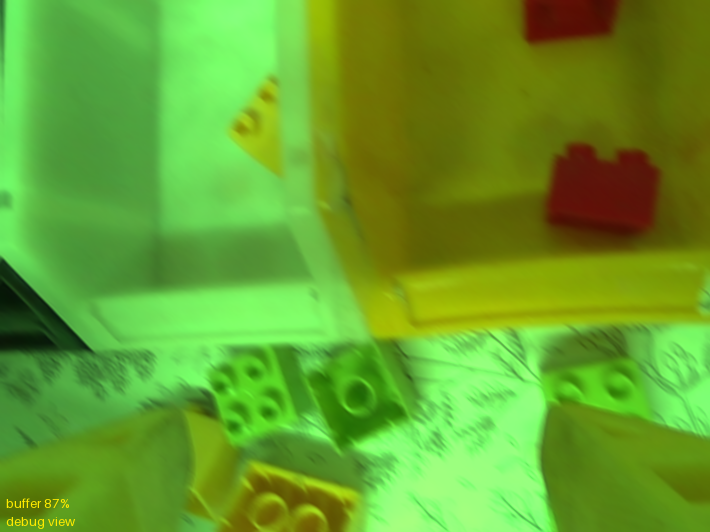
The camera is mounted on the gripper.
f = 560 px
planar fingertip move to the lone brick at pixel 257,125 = left: 4.0 cm, up: 1.2 cm
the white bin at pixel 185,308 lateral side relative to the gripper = left
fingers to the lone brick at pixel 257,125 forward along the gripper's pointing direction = 14.7 cm
